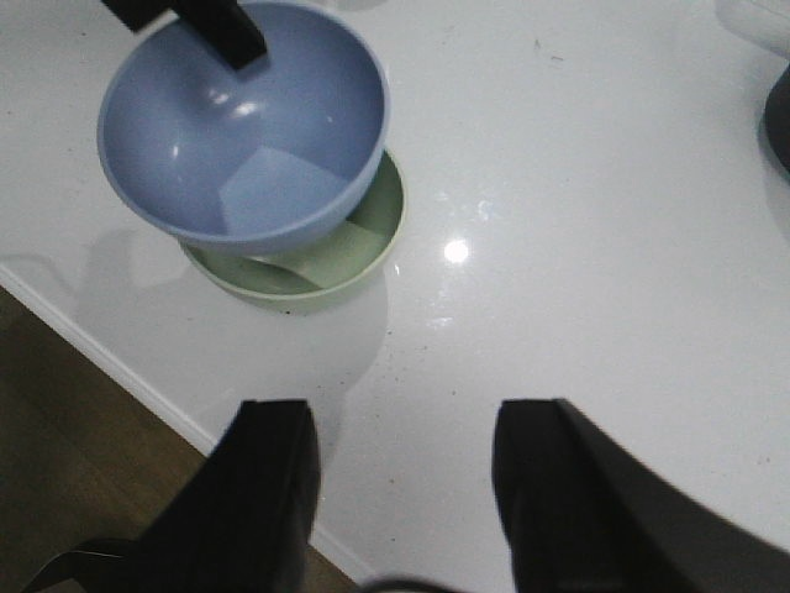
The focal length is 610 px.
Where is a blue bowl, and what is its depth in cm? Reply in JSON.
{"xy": [248, 161], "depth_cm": 34.6}
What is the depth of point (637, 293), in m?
0.40
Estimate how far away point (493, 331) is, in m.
0.38
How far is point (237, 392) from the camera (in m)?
0.35
